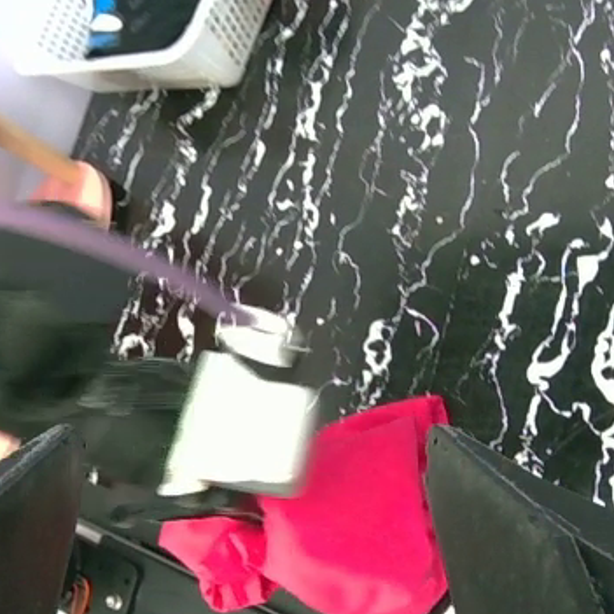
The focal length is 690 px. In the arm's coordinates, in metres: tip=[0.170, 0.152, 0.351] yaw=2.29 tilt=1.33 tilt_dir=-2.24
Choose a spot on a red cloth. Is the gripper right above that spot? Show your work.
Red cloth: at (348, 546)
Going straight down, the gripper lands at: (612, 564)
Offset right in the picture ≈ -0.102 m
Offset up in the picture ≈ 0.007 m
Picture right, in the arm's axes = (cos(yaw), sin(yaw)) = (cos(2.29), sin(2.29)) = (-0.659, 0.752)
Picture up, in the arm's axes = (-sin(yaw), cos(yaw)) = (-0.752, -0.659)
Move = offset right × picture right + offset up × picture up = -0.102 × (-0.659, 0.752) + 0.007 × (-0.752, -0.659) = (0.062, -0.081) m
New position = tip + move = (0.170, 0.152) + (0.062, -0.081) = (0.232, 0.071) m
Distance to move = √(0.062² + (-0.081)²) = 0.102 m
Lined up (within 0.02 m)? 0.102 ≥ 0.02, so no
